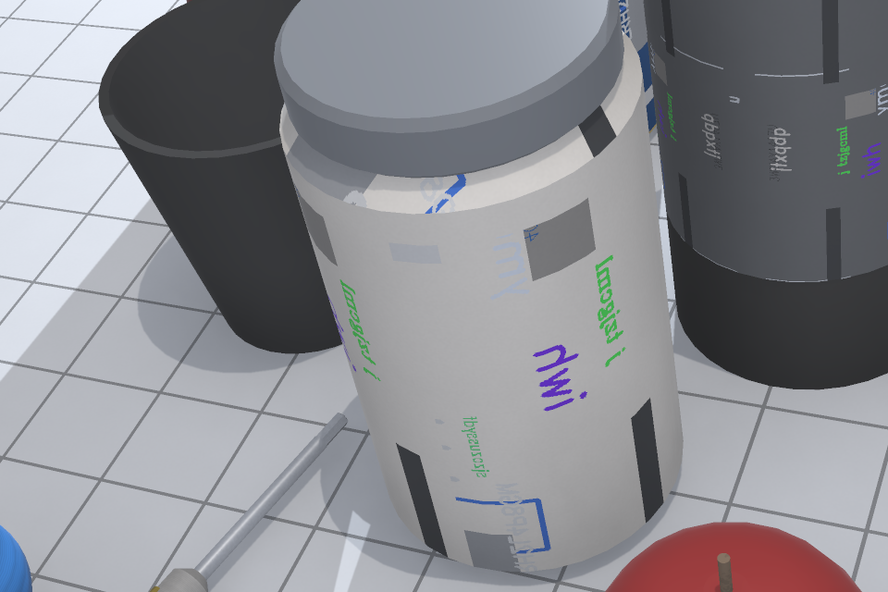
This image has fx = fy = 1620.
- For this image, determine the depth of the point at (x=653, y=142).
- 526 millimeters or so.
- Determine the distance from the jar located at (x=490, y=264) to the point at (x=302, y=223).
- 118 millimeters or so.
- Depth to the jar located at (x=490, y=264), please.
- The camera is 333 millimeters from the jar located at (x=490, y=264).
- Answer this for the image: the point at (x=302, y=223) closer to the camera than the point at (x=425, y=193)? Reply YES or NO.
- NO
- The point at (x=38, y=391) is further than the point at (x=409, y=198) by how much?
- Something like 165 millimeters.
